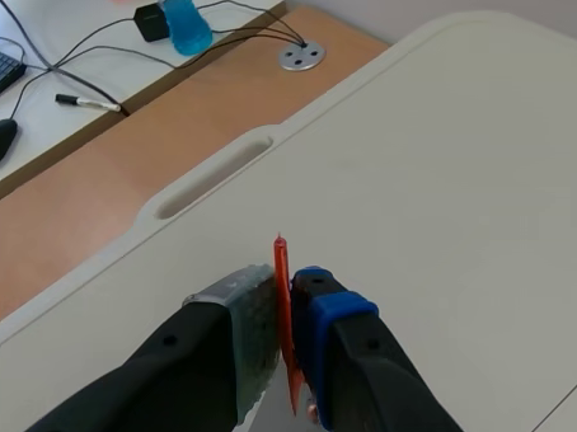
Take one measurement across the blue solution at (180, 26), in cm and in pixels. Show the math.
Actual size ≈ 5.9 cm
Edge pixels: (170, 34), (200, 14)
Apparent size = √((200 − 170)² + (34 − 14)²) = 36 px
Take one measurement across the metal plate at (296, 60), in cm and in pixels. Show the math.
Actual size ≈ 7.1 cm
Edge pixels: (280, 61), (323, 50)
Apparent size = √((323 − 280)² + (61 − 50)²) = 44 px
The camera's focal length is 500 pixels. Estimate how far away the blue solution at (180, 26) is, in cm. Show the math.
Depth = focal length × actual size ÷ apparent size = 500 × 5.9 ÷ 36 = 81.9 cm
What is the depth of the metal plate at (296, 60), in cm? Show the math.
Depth = focal length × actual size ÷ apparent size = 500 × 7.1 ÷ 44 = 80.7 cm
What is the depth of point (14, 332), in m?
0.320
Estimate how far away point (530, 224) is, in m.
0.299
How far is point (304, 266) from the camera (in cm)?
31.2
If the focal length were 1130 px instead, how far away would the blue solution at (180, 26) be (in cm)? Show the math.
Depth = focal length × actual size ÷ apparent size = 1130 × 5.9 ÷ 36 = 185.2 cm
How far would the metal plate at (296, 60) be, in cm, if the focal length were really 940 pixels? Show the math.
Depth = focal length × actual size ÷ apparent size = 940 × 7.1 ÷ 44 = 151.7 cm
